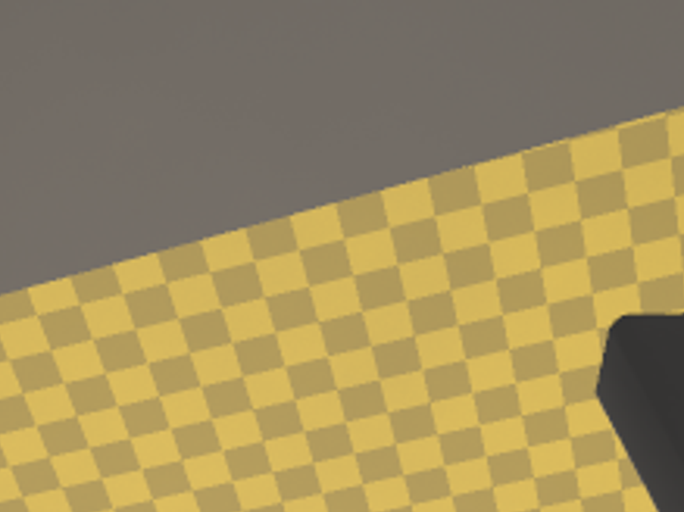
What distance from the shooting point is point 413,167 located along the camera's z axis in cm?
24.6

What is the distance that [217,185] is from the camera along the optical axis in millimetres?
242

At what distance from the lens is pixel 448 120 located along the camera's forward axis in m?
0.24

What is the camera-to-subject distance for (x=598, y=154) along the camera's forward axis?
250 millimetres

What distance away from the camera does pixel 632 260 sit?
0.864ft

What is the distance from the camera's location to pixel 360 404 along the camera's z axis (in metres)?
0.27
